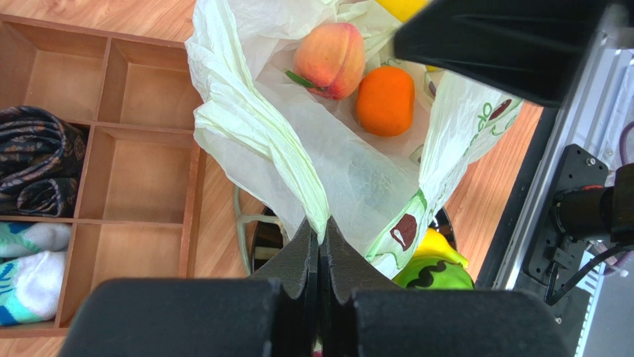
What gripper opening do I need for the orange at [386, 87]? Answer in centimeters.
Roughly 5.8 cm
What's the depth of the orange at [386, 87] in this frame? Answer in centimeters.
Roughly 32.7 cm
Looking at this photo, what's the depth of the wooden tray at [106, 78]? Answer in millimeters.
Roughly 288 mm
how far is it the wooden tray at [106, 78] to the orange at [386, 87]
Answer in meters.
Roughly 0.263 m
